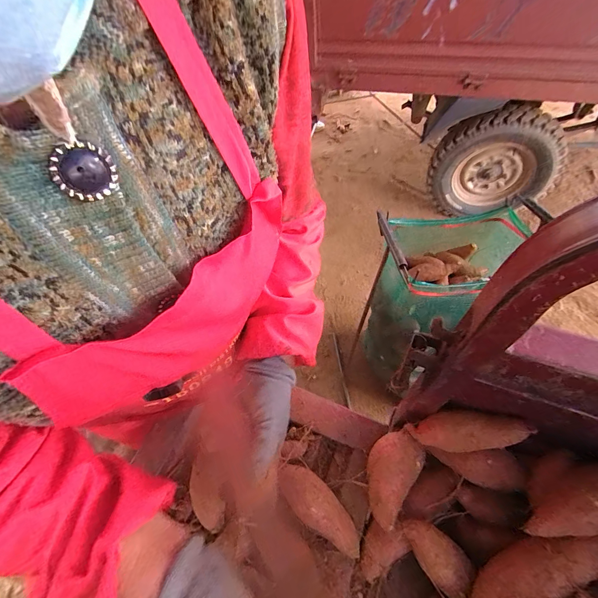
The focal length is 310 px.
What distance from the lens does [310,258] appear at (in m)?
0.395

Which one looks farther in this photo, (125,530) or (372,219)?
(372,219)

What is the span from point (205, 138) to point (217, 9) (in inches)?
2.45

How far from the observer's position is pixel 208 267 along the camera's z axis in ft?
0.725

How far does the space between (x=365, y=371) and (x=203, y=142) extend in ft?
3.730

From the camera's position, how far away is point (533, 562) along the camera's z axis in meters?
0.331

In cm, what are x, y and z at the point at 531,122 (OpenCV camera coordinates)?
(96.7, -73.7, 130.3)

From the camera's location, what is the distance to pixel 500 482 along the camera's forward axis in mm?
395

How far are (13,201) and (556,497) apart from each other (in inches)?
20.58

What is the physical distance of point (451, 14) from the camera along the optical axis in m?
1.063

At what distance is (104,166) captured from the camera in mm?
137

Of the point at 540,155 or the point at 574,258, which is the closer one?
the point at 574,258

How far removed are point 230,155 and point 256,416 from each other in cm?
26.4

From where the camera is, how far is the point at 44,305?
16.0 centimetres

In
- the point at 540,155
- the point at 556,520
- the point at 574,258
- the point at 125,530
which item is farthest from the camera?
the point at 540,155

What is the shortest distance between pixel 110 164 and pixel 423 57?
1.542 m

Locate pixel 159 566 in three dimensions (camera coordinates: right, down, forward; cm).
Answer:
(-11.4, 21.9, 25.7)

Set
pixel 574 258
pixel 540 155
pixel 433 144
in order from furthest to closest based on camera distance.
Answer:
pixel 433 144, pixel 540 155, pixel 574 258

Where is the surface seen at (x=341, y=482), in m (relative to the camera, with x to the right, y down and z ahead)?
(0.065, 0.280, 0.478)

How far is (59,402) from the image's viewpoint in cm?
20.7

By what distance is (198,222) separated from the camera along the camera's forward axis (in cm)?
20.4

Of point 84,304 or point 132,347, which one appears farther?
point 132,347

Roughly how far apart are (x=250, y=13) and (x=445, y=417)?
17.47 inches
